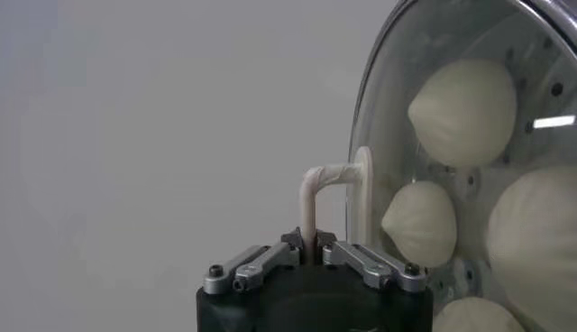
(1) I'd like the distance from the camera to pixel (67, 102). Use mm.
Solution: Approximately 472 millimeters
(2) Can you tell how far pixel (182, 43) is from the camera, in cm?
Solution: Approximately 49.7 centimeters
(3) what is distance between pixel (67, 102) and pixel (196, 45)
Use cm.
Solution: Approximately 22.5 centimeters
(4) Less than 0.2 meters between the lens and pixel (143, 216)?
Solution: No
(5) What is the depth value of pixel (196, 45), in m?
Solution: Approximately 0.499 meters
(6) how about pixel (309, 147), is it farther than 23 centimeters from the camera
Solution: Yes
